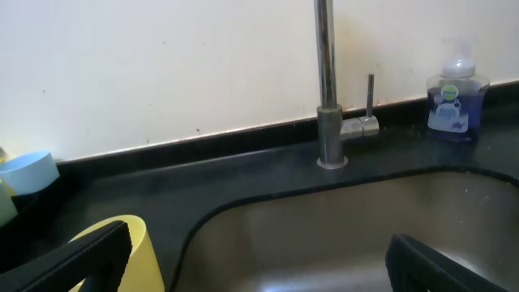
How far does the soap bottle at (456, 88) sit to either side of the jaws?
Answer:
right by 290 millimeters
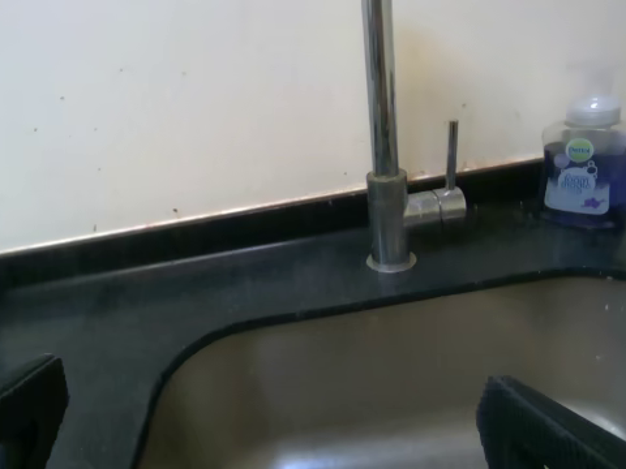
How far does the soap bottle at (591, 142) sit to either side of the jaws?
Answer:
right by 290 millimeters
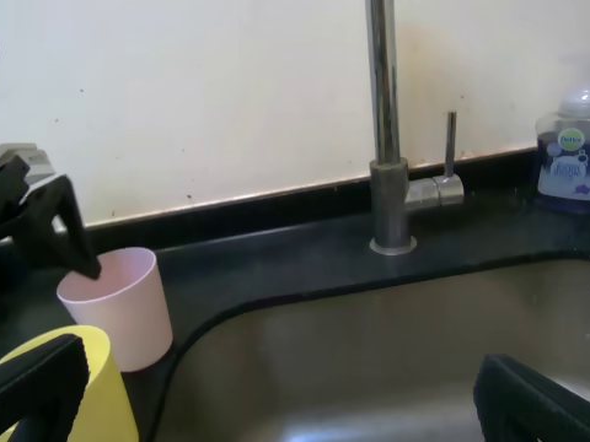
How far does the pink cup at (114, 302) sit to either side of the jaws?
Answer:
left by 123 millimeters
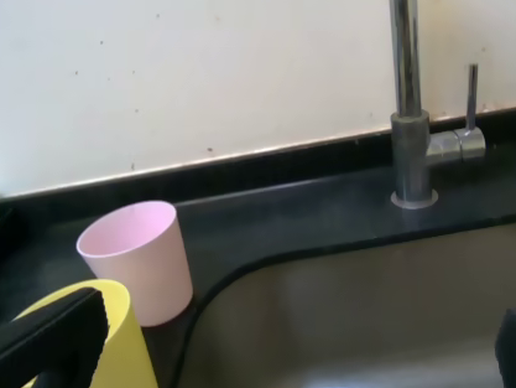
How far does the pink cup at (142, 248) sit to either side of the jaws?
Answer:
left by 117 millimeters
